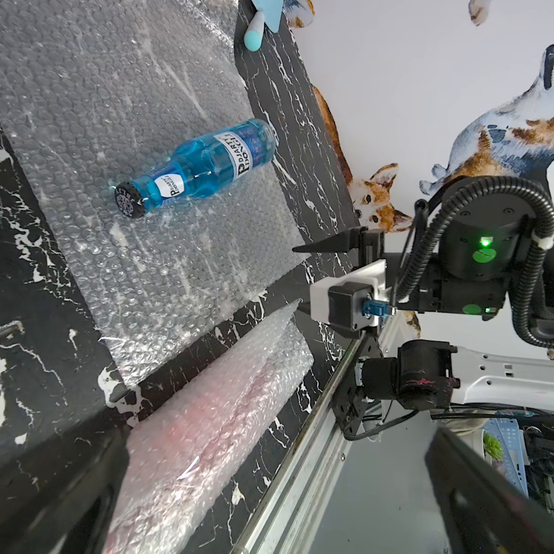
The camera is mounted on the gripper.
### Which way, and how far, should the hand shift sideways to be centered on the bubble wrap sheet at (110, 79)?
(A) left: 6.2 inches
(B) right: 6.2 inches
(A) left: 6.2 inches

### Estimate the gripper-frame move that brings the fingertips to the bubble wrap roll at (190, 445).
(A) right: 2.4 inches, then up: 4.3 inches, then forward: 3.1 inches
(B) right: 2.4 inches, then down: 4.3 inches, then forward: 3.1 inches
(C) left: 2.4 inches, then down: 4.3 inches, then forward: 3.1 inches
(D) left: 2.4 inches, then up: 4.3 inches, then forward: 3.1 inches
(C) left: 2.4 inches, then down: 4.3 inches, then forward: 3.1 inches

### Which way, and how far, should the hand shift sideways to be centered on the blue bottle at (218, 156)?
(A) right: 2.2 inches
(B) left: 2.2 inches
(B) left: 2.2 inches

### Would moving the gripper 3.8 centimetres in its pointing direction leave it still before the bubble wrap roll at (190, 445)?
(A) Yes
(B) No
(A) Yes

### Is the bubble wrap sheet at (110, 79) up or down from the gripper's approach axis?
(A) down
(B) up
(B) up

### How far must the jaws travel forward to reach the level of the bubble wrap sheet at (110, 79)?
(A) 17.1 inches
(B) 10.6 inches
(B) 10.6 inches

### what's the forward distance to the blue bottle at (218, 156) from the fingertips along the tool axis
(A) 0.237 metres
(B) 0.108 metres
(A) 0.237 metres

